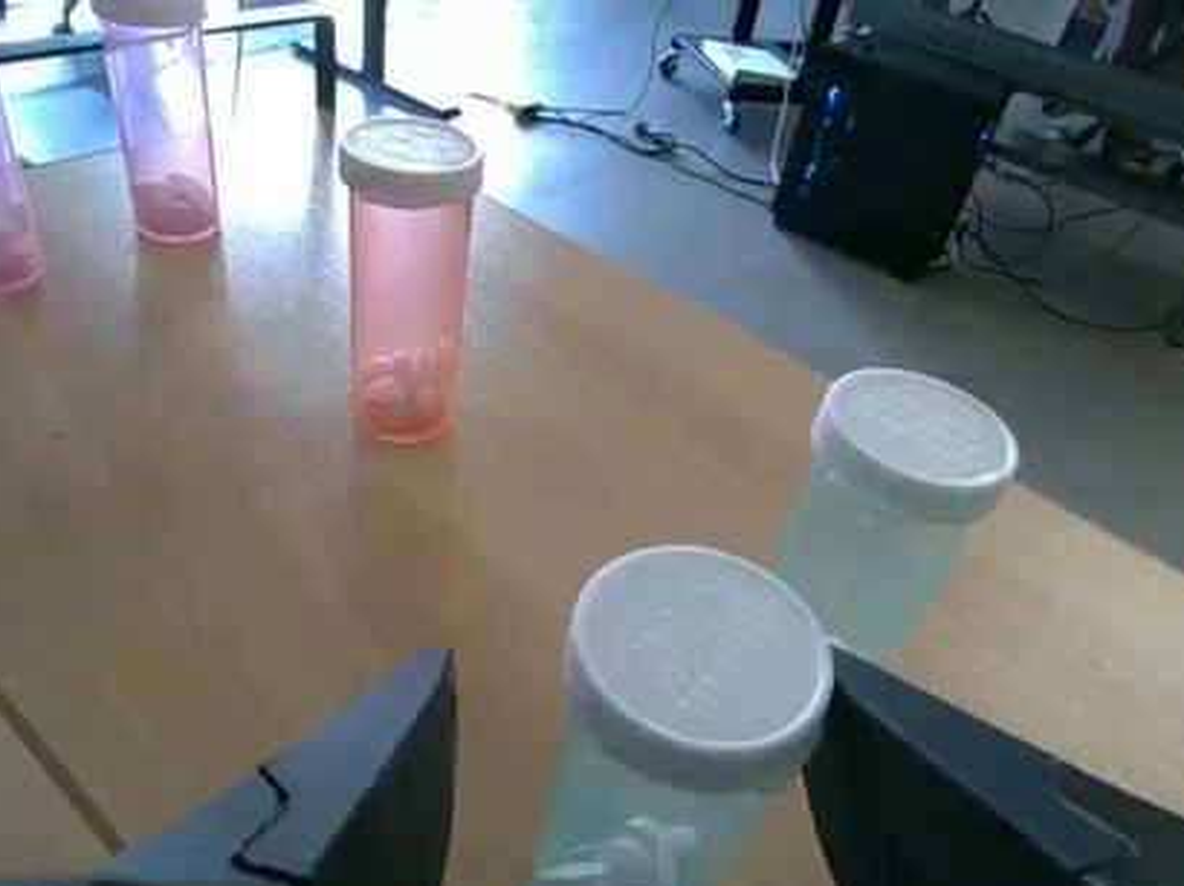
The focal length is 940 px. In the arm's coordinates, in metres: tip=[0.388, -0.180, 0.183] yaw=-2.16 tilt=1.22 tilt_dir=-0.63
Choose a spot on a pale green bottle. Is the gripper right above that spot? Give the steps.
Pale green bottle: pixel (673, 760)
Going straight down, the gripper lands at: (640, 682)
Error right in the picture ≈ -0.001 m
Error up in the picture ≈ -0.022 m
Picture right, in the arm's axes = (cos(yaw), sin(yaw)) = (cos(-2.16), sin(-2.16)) = (-0.556, -0.831)
Picture up, in the arm's axes = (-sin(yaw), cos(yaw)) = (0.831, -0.556)
Move = error right × picture right + error up × picture up = -0.001 × (-0.556, -0.831) + (-0.022) × (0.831, -0.556) = (-0.018, 0.013) m
Target = tip + move = (0.388, -0.180) + (-0.018, 0.013) = (0.370, -0.167) m
Distance to move = √((-0.018)² + 0.013²) = 0.022 m
Lined up (within 0.02 m)? 0.022 ≥ 0.02, so no
